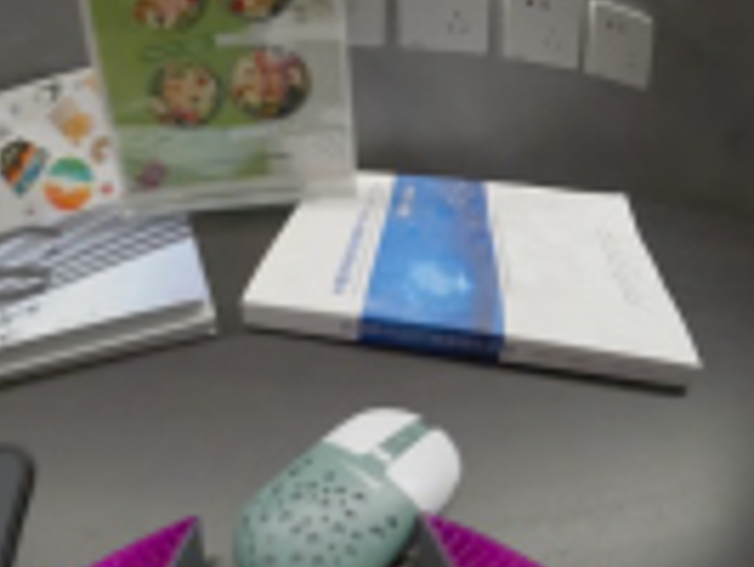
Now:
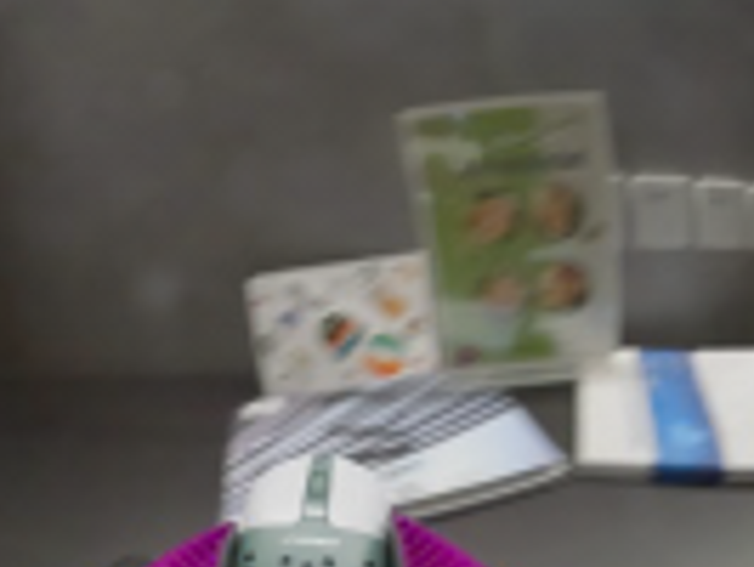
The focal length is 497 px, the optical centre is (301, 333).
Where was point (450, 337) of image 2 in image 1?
[130, 154]
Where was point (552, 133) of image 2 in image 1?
out of view
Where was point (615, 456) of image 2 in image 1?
[298, 300]
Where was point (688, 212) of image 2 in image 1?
[487, 12]
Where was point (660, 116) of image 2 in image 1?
out of view
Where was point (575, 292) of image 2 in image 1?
[284, 88]
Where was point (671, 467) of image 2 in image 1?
[393, 323]
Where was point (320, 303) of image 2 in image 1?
[1, 131]
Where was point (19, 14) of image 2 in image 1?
out of view
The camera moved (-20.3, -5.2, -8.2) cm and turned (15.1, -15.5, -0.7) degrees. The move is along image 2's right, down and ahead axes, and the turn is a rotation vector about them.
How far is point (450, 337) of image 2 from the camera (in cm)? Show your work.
Match in image 1: (130, 154)
Lens distortion: too large to triangulate
Estimated depth: about 54.5 cm
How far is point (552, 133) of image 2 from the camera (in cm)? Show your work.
Match in image 1: out of view, so can't triangulate
Estimated depth: about 42.2 cm
